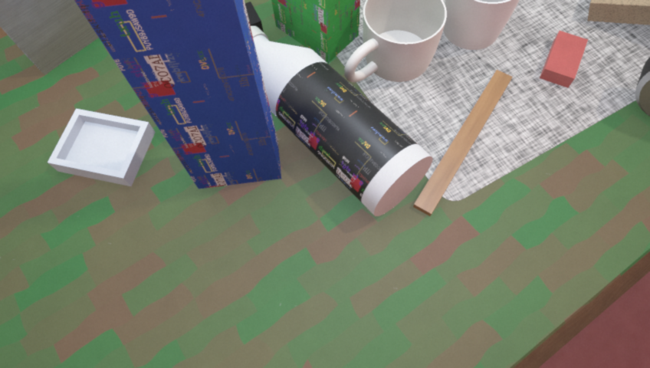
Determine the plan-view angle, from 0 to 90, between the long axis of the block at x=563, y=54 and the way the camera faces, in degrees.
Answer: 30 degrees
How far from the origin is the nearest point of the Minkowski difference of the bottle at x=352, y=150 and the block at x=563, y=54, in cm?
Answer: 16.7 cm
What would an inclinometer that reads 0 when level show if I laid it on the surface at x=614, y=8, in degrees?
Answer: 88 degrees
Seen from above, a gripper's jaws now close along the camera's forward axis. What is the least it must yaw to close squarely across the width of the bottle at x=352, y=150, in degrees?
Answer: 49 degrees
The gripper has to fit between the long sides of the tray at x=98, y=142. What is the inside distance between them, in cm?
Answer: 4.9 cm
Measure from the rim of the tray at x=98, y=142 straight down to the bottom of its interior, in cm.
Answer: 1.2 cm
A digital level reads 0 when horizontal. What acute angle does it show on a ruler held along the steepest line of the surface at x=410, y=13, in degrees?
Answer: 85 degrees
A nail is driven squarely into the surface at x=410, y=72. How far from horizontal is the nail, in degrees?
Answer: 7 degrees
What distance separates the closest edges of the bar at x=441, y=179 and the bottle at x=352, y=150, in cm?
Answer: 0.6 cm
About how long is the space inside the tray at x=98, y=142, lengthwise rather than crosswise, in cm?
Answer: 6.4 cm
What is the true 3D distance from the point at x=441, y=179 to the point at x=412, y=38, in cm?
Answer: 16.7 cm
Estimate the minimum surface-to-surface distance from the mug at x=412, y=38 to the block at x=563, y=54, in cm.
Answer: 10.7 cm
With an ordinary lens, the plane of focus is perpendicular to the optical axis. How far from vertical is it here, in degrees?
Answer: 65 degrees
